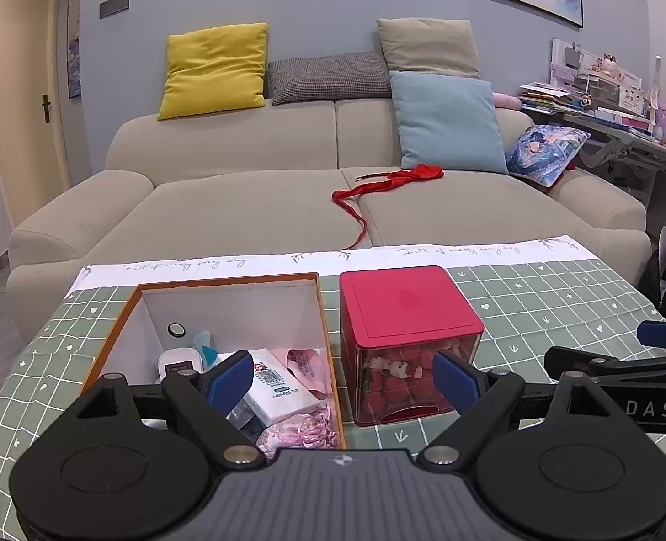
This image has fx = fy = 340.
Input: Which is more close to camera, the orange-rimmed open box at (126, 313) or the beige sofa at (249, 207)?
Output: The orange-rimmed open box.
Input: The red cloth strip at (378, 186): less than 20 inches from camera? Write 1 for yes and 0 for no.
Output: 0
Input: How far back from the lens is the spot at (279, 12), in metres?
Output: About 1.147 metres.
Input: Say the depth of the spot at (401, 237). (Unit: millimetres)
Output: About 745 millimetres.
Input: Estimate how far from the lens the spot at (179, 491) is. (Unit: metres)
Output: About 0.046 metres.
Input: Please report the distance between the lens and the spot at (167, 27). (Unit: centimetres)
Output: About 110.1 centimetres.
